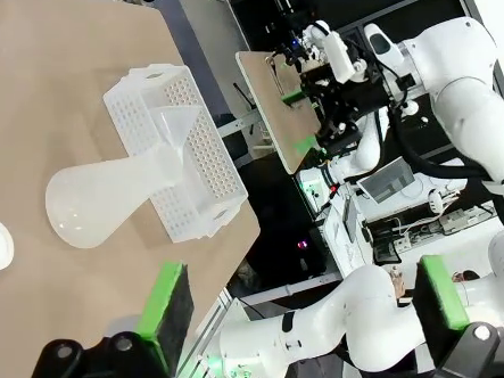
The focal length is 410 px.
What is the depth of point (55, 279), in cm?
39.0
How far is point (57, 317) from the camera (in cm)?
36.9
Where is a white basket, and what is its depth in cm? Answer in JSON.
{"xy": [209, 177], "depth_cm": 80.2}
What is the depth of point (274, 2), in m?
4.403
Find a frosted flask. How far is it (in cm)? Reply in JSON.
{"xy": [96, 203], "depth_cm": 39.8}
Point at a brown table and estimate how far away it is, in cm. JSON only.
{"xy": [10, 80], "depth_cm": 41.8}
